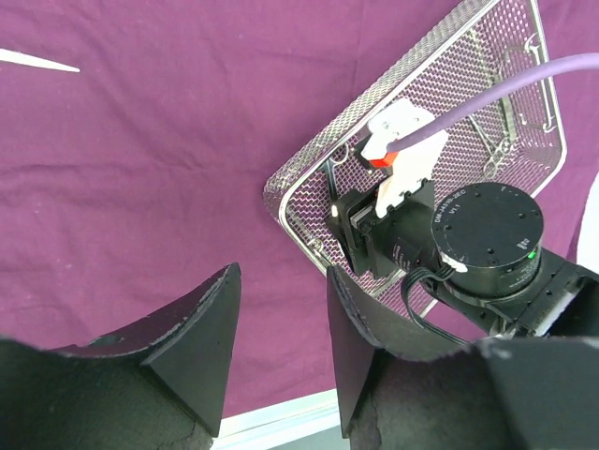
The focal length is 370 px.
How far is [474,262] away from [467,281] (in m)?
0.028

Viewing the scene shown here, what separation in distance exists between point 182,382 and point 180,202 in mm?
288

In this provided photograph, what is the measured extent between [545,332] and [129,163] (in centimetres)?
33.3

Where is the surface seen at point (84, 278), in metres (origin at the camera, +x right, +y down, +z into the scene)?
(-0.189, 0.044, 0.324)

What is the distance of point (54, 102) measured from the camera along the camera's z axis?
0.910 ft

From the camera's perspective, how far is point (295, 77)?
35.5 centimetres

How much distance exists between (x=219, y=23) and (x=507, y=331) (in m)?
0.327

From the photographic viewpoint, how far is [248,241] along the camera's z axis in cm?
38.5

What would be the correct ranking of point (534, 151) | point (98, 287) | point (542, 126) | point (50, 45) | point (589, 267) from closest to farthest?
point (50, 45)
point (98, 287)
point (542, 126)
point (534, 151)
point (589, 267)

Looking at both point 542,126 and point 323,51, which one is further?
point 542,126

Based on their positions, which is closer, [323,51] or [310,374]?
[323,51]

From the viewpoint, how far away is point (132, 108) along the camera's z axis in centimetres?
30.2

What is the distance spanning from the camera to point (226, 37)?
1.040ft

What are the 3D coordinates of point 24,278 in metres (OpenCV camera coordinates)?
(-0.227, 0.041, 0.303)

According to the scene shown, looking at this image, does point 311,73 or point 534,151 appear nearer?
point 311,73

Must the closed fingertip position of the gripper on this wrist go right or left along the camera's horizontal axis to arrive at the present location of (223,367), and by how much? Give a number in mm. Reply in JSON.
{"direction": "left", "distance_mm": 18}

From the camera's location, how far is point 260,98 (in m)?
0.347

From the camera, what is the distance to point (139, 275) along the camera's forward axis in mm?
345

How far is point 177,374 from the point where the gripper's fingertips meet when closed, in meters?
0.083

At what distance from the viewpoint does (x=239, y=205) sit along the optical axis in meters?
0.369

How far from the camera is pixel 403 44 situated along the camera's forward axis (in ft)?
1.300

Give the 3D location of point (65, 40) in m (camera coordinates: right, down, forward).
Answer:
(-0.172, -0.139, 0.269)

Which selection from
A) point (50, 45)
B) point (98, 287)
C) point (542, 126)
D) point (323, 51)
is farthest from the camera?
point (542, 126)

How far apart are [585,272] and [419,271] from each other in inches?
4.06

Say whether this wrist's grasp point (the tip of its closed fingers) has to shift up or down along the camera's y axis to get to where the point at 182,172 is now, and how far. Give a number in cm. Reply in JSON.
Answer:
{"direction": "up", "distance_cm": 6.8}

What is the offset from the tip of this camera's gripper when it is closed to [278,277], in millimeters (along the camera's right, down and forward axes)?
(-16, 38, 265)

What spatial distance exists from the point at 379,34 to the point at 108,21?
255 mm
